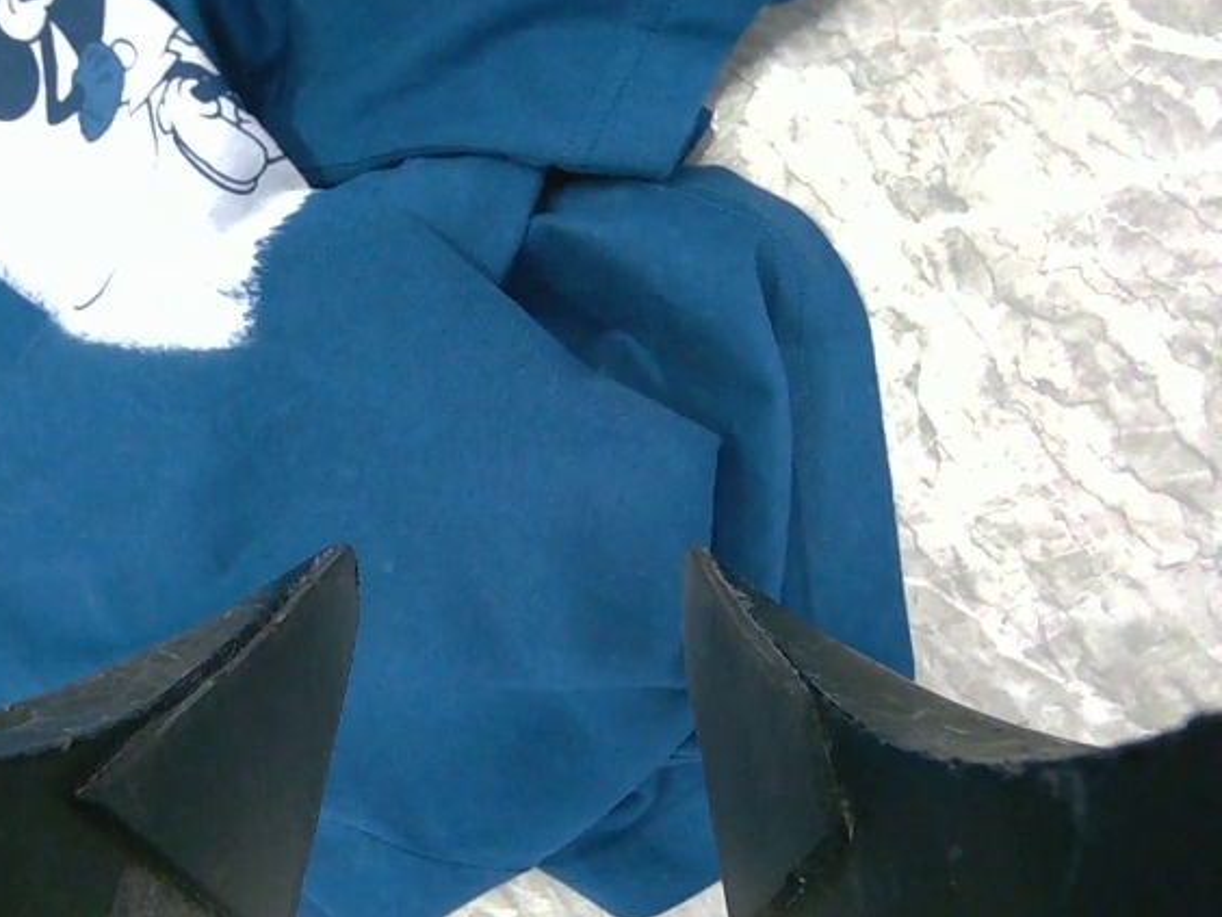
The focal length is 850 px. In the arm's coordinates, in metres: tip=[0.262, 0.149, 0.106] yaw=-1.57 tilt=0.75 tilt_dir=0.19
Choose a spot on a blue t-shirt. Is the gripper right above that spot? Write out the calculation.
Blue t-shirt: pixel (146, 369)
Spot straight below the gripper: (566, 509)
Error right in the image: about -0.105 m
Error up in the image: about 0.033 m
Image right, in the arm's axes = (cos(yaw), sin(yaw)) = (cos(-1.57), sin(-1.57)) = (0.001, -1.000)
Image up, in the arm's axes = (-sin(yaw), cos(yaw)) = (1.000, 0.001)
Move = error right * image right + error up * image up = -0.105 * (0.001, -1.000) + 0.033 * (1.000, 0.001) = (0.033, 0.105) m
Goal = tip + move = (0.262, 0.149) + (0.033, 0.105) = (0.295, 0.254) m
Length of the move = sqrt(0.033^2 + 0.105^2) = 0.110 m
Lined up (within 0.02 m)? 0.110 >= 0.02, so no
